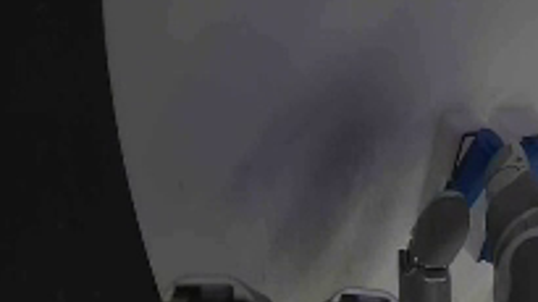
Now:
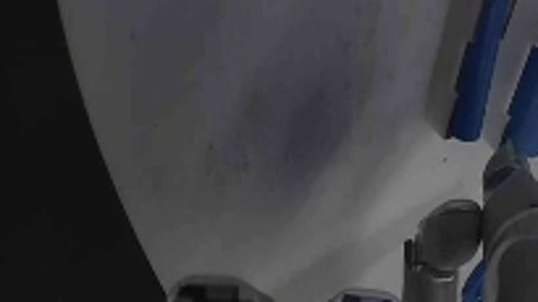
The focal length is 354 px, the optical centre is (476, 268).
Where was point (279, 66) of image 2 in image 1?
[293, 204]
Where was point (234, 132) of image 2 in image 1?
[255, 253]
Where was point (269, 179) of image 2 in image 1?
[280, 290]
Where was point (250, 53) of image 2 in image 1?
[270, 195]
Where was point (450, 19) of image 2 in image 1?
[432, 159]
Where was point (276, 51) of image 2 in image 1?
[291, 193]
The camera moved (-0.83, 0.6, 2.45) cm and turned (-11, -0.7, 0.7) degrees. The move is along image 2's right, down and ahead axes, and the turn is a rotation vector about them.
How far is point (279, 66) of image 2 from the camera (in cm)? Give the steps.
Match in image 1: (293, 204)
Lens distortion: too large to triangulate
Depth ≈ 8.0 cm
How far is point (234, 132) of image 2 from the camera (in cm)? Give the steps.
Match in image 1: (255, 253)
Lens distortion: too large to triangulate
Depth ≈ 8.0 cm
